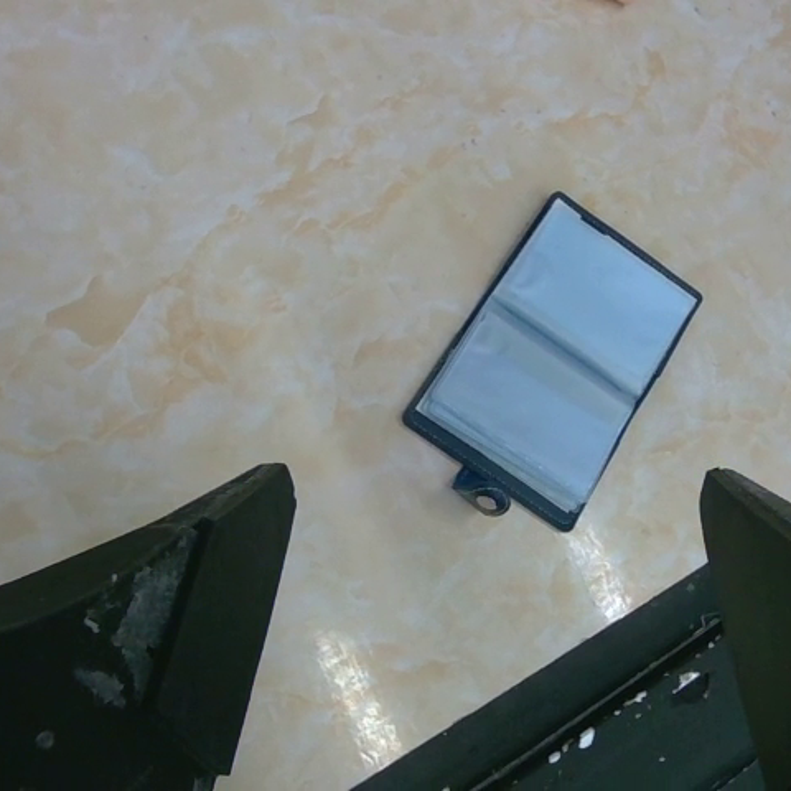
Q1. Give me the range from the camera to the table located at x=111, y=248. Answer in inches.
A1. From where the picture was taken, the table located at x=111, y=248 is about 12.9 in away.

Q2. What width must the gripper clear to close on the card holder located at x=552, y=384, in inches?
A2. For the card holder located at x=552, y=384, the width is 4.0 in.

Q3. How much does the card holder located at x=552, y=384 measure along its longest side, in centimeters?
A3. The longest visible dimension of the card holder located at x=552, y=384 is 16.4 cm.

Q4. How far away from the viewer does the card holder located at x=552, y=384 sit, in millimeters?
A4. The card holder located at x=552, y=384 sits 369 mm from the camera.

